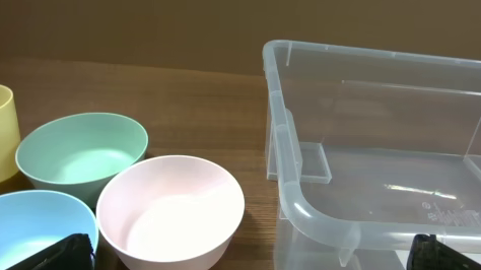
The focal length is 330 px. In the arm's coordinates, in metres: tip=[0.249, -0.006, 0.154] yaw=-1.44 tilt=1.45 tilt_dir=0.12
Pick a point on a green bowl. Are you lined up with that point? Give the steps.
Green bowl: at (87, 144)
Going straight down, the gripper lands: below the image
Offset right in the image ≈ -0.174 m
Offset up in the image ≈ 0.245 m
Image right, in the arm's axes = (cos(yaw), sin(yaw)) = (cos(-1.44), sin(-1.44)) = (0.130, -0.991)
Image up, in the arm's axes = (-sin(yaw), cos(yaw)) = (0.991, 0.130)
Move = offset right × image right + offset up × image up = -0.174 × (0.130, -0.991) + 0.245 × (0.991, 0.130) = (0.220, 0.204) m
Target = tip + move = (0.249, -0.006) + (0.220, 0.204) = (0.469, 0.198) m
Length of the move = √(0.220² + 0.204²) = 0.300 m
Lined up (within 0.02 m)? 0.300 ≥ 0.02, so no
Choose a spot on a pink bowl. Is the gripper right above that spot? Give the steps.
Pink bowl: at (172, 203)
Going straight down, the gripper lands: below the image
Offset right in the image ≈ -0.062 m
Offset up in the image ≈ 0.171 m
Image right, in the arm's axes = (cos(yaw), sin(yaw)) = (cos(-1.44), sin(-1.44)) = (0.130, -0.991)
Image up, in the arm's axes = (-sin(yaw), cos(yaw)) = (0.991, 0.130)
Move = offset right × image right + offset up × image up = -0.062 × (0.130, -0.991) + 0.171 × (0.991, 0.130) = (0.161, 0.084) m
Target = tip + move = (0.249, -0.006) + (0.161, 0.084) = (0.410, 0.078) m
Length of the move = √(0.161² + 0.084²) = 0.182 m
Lined up (within 0.02 m)? 0.182 ≥ 0.02, so no
